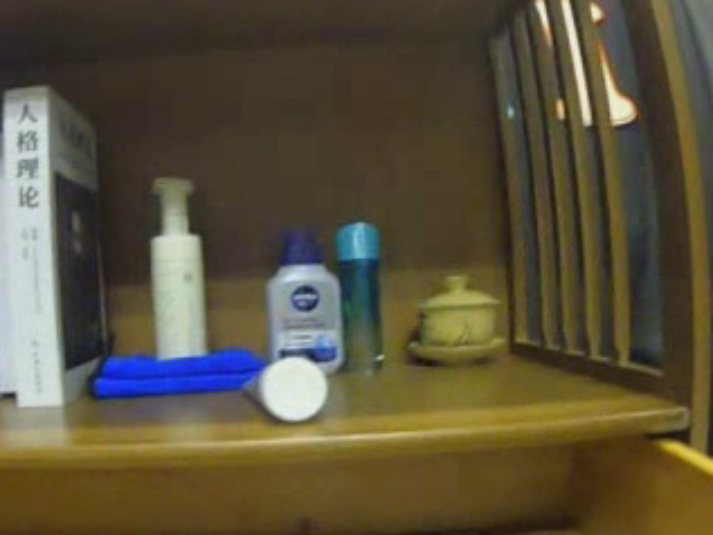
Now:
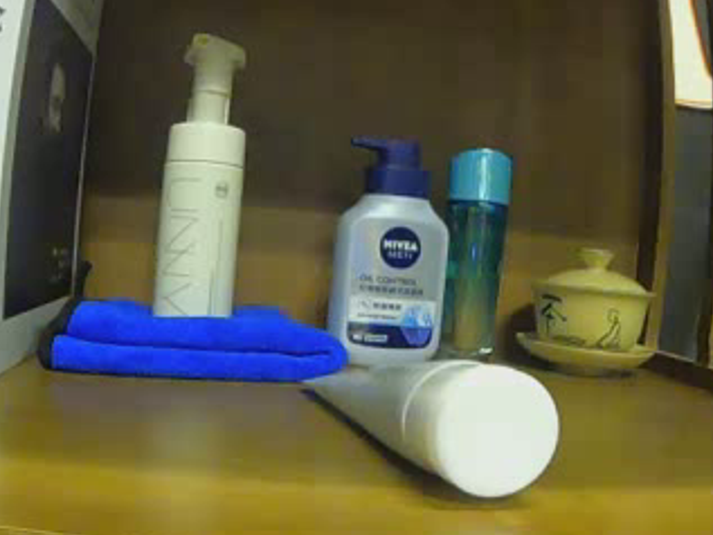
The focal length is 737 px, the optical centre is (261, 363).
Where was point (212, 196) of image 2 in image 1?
[183, 282]
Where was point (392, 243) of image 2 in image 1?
[300, 296]
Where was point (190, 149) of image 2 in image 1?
[165, 253]
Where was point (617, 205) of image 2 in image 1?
[483, 232]
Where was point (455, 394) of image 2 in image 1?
[273, 374]
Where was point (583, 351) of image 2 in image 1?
[450, 349]
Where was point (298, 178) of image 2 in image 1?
[248, 254]
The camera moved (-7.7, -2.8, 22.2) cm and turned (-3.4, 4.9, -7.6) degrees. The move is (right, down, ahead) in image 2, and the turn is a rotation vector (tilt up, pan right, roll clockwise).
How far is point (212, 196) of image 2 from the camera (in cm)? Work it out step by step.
Same point in image 1: (183, 282)
Lens distortion: too large to triangulate
Depth by eye ≈ 37.6 cm
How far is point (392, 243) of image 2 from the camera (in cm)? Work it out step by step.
Same point in image 1: (300, 296)
Lens distortion: too large to triangulate
Depth by eye ≈ 37.5 cm
